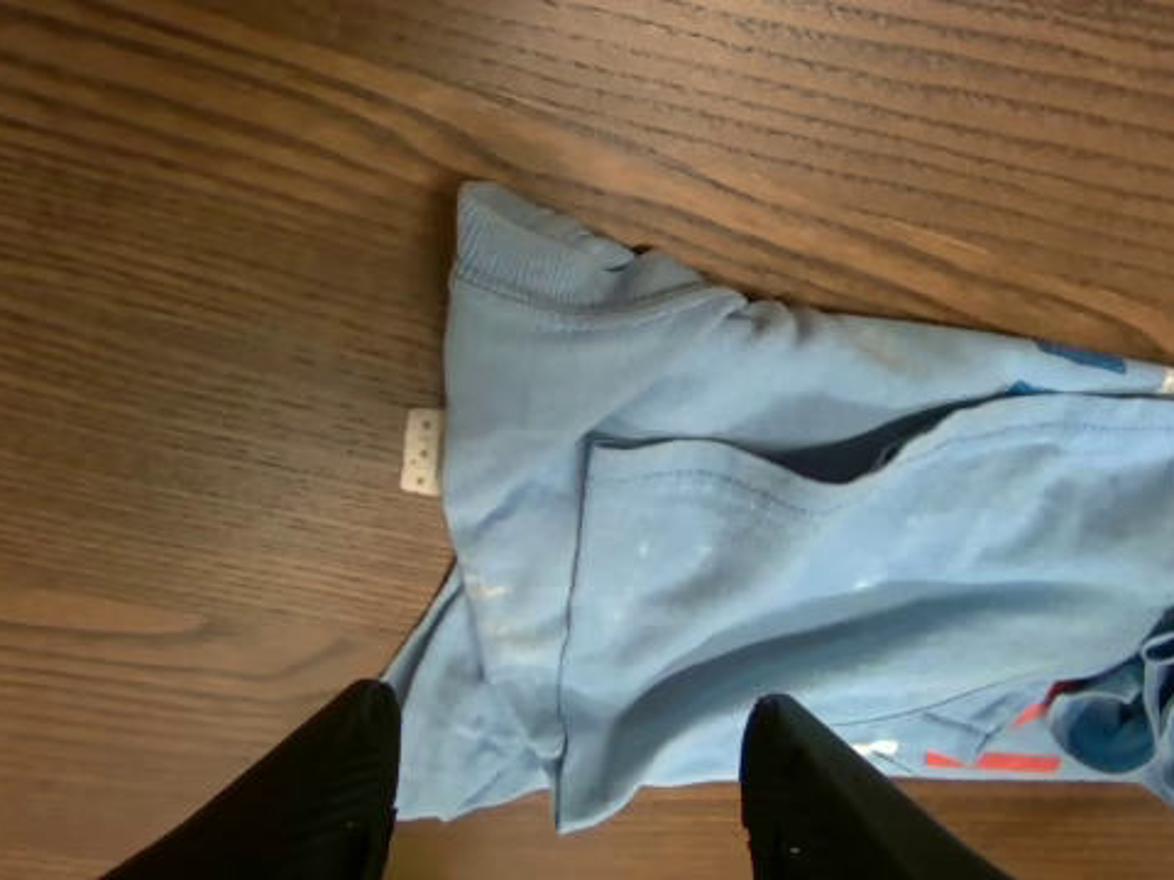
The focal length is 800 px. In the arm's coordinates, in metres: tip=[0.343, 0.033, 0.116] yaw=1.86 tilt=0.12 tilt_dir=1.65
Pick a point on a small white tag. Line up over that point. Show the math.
Small white tag: pixel (424, 419)
Where the gripper would land: (517, 350)
Gap right in the picture: about -0.025 m
Gap up in the picture: about -0.019 m
Picture right, in the arm's axes = (cos(yaw), sin(yaw)) = (cos(1.86), sin(1.86)) = (-0.285, 0.958)
Picture up, in the arm's axes = (-sin(yaw), cos(yaw)) = (-0.958, -0.285)
Move = gap right * picture right + gap up * picture up = -0.025 * (-0.285, 0.958) + (-0.019) * (-0.958, -0.285) = (0.025, -0.019) m
New position = tip + move = (0.343, 0.033) + (0.025, -0.019) = (0.368, 0.014) m
Length of the move = sqrt(0.025^2 + (-0.019)^2) = 0.031 m
Lined up before moving (within 0.02 m)? 0.031 >= 0.02, so no
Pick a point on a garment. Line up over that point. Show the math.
Garment: pixel (898, 521)
Where the gripper would land: (517, 350)
Gap right in the picture: about 0.107 m
Gap up in the picture: about -0.051 m
Picture right, in the arm's axes = (cos(yaw), sin(yaw)) = (cos(1.86), sin(1.86)) = (-0.285, 0.958)
Picture up, in the arm's axes = (-sin(yaw), cos(yaw)) = (-0.958, -0.285)
Move = gap right * picture right + gap up * picture up = 0.107 * (-0.285, 0.958) + (-0.051) * (-0.958, -0.285) = (0.018, 0.117) m
New position = tip + move = (0.343, 0.033) + (0.018, 0.117) = (0.361, 0.150) m
Length of the move = sqrt(0.018^2 + 0.117^2) = 0.118 m
Lined up before moving (within 0.02 m)? 0.118 >= 0.02, so no
